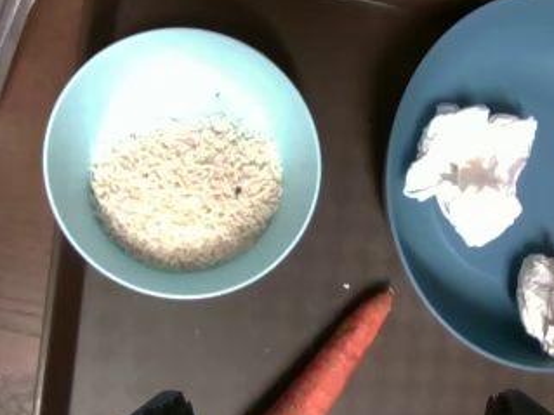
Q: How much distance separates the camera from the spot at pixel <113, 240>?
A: It's 27.7 cm away.
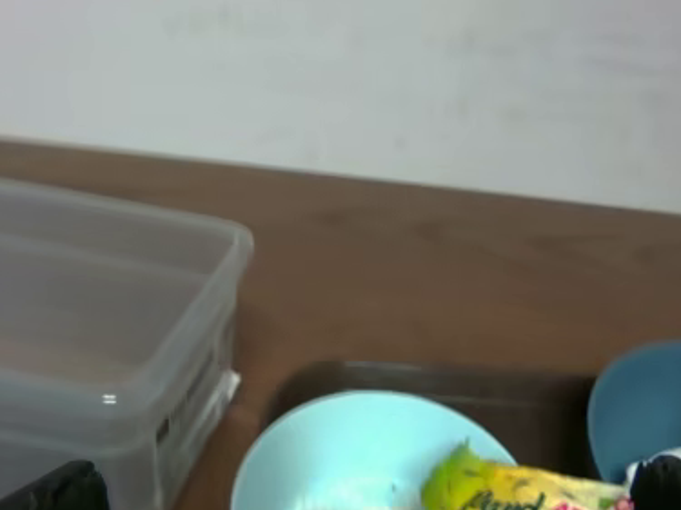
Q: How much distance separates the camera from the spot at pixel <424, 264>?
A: It's 48.2 cm away.
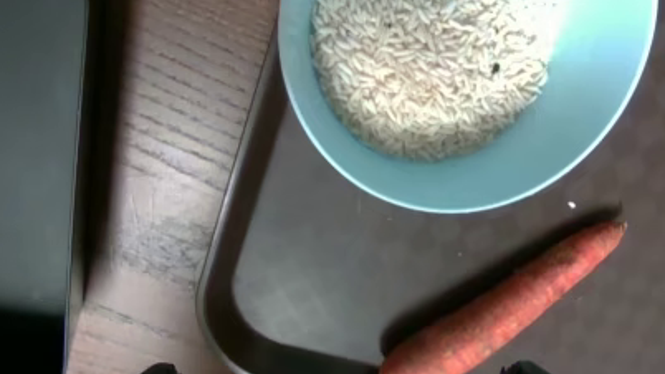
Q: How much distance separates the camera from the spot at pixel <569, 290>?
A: It's 26.3 cm away.
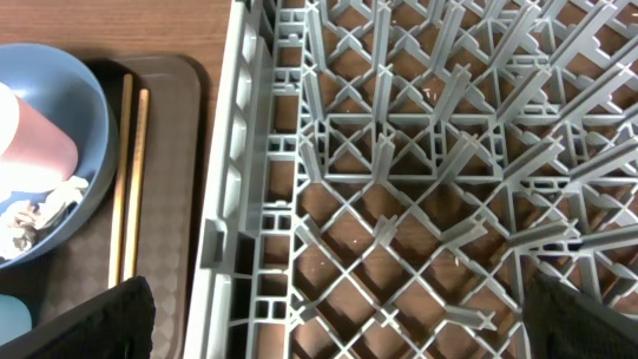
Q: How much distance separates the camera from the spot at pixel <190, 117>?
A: It's 36.4 cm away.
